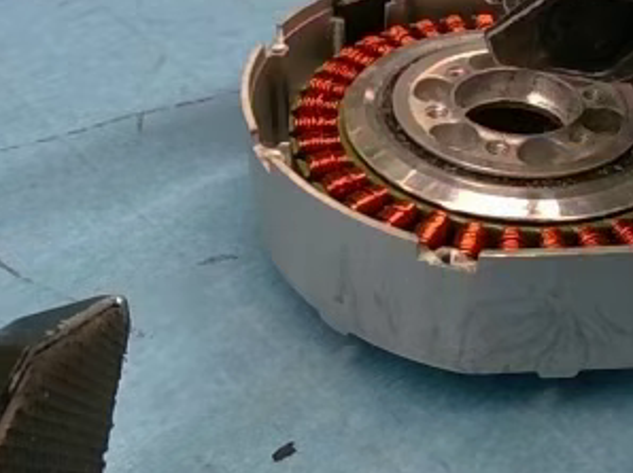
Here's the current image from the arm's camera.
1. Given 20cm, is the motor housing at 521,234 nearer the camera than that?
Yes.
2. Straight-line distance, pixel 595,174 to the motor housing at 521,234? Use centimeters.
Approx. 1.8cm.
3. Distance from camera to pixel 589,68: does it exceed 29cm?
No.
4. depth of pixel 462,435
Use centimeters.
Approx. 12.8cm.
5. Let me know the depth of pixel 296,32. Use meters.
Approx. 0.162m.
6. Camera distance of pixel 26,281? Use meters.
Approx. 0.156m.
